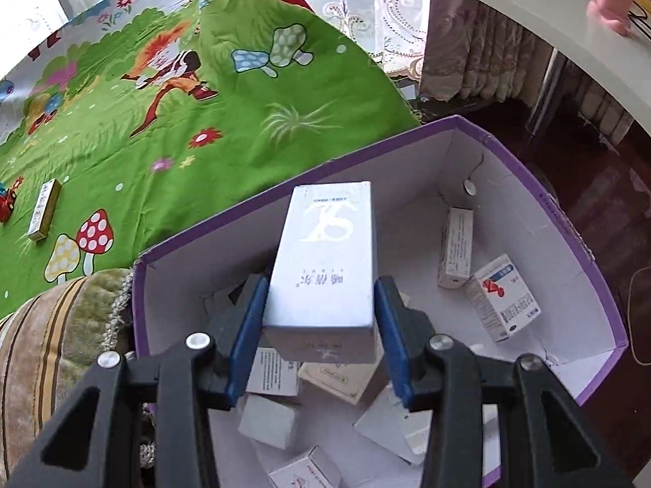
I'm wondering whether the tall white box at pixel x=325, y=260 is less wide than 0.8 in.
nope

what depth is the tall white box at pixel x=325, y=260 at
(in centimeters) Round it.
12

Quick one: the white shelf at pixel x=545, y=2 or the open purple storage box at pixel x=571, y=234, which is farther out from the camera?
white shelf

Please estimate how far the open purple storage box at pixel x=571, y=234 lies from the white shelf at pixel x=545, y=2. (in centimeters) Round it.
24

